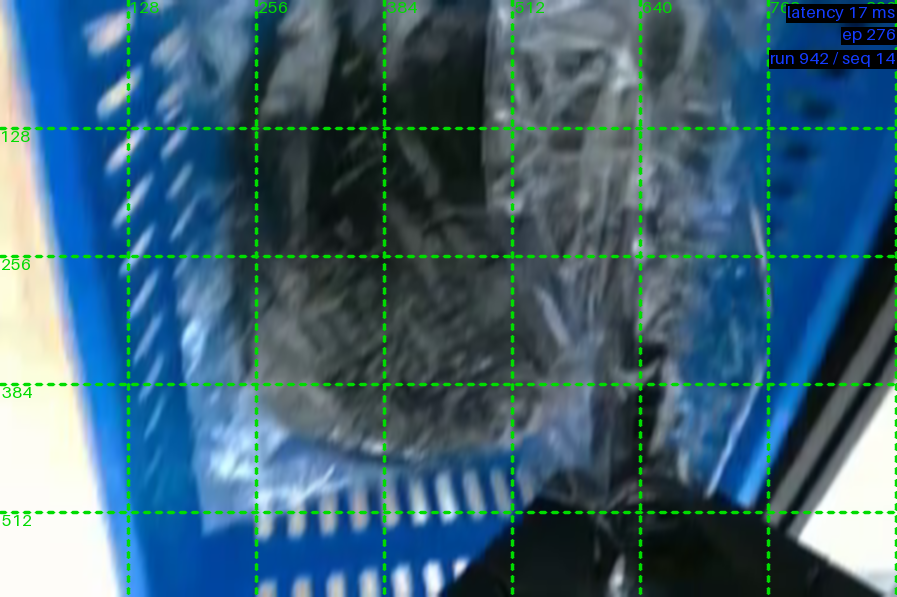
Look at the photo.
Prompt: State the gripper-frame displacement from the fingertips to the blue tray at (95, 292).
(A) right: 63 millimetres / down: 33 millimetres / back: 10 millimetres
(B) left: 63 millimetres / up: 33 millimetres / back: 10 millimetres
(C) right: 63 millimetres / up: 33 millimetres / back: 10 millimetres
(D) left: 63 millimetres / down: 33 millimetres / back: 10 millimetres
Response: B

